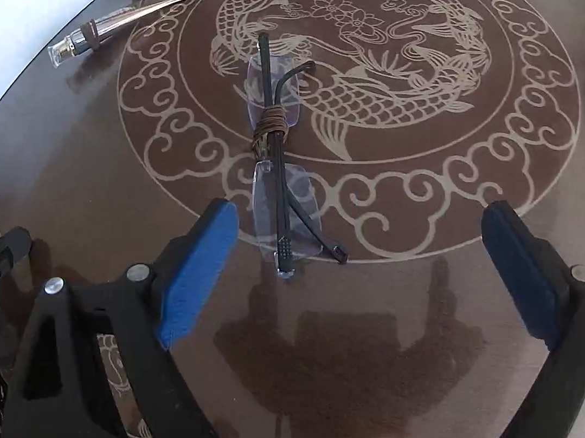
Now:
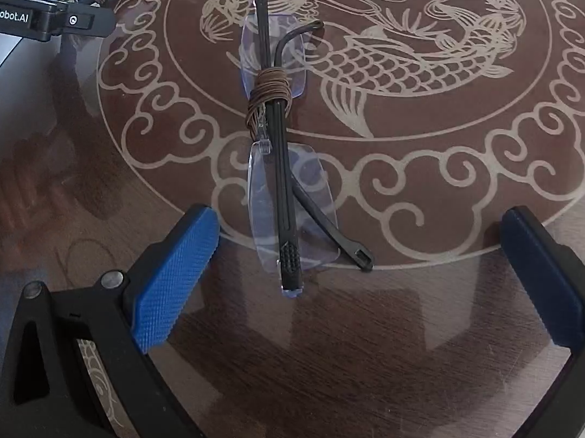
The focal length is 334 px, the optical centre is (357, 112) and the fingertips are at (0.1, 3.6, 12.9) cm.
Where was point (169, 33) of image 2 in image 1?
[182, 64]
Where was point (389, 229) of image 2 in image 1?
[361, 233]
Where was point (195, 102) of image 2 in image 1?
[208, 126]
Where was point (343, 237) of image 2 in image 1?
[325, 237]
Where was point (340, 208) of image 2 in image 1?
[323, 215]
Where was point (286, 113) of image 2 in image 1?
[284, 140]
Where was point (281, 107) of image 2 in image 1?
[280, 136]
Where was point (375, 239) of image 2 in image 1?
[350, 240]
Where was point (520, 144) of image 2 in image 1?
[473, 168]
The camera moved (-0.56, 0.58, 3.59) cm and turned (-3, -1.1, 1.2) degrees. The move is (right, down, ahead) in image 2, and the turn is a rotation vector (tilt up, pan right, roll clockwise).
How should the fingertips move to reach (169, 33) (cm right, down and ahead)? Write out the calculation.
In image 1: (182, 64)
Lens distortion: too large to triangulate
Estimated depth: about 17.8 cm
Right of the camera: about -11.6 cm
Down from the camera: about -4.8 cm
Offset = (right, down, depth) - fingertips = (-11.6, -4.8, 17.8) - (0.1, 3.6, 12.9) = (-11.7, -8.4, 4.9) cm
Would closing now pinch that exact spot? no
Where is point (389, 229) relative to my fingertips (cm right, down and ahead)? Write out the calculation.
In image 1: (361, 233)
Lens distortion: small
Without the rotation = (361, 233) rotated by (3, 1.1, -1.2) degrees = (370, 213)
Parallax in x = 370 - 389 = -19 px
Pixels from centre = 370 - 357 = 13 px
Depth = (focal length * move right - pixels from centre * move ahead) / parallax = (334 * (-0.56) - 13 * 3.59) / (-19) = (-187.04 - 46.67) / (-19) = -233.71 / (-19) = 12.3 cm
Right of the camera: about 1.2 cm
Down from the camera: about 4.5 cm
Offset = (right, down, depth) - fingertips = (1.2, 4.5, 12.3) - (0.1, 3.6, 12.9) = (1.1, 0.9, -0.6) cm
Would closing now pinch that exact spot? yes
